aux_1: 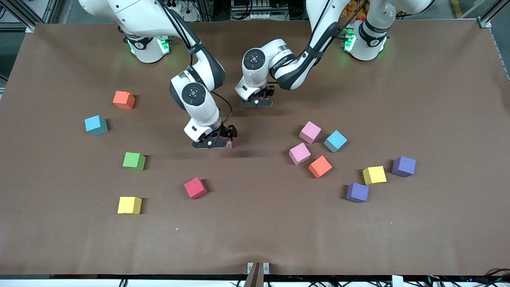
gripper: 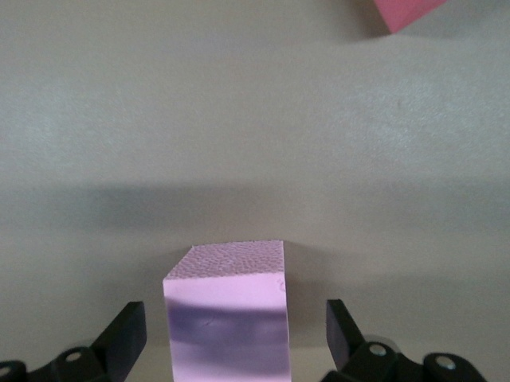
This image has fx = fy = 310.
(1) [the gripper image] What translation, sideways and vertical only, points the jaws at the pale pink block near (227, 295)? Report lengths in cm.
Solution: 0.3 to the left and 1.7 up
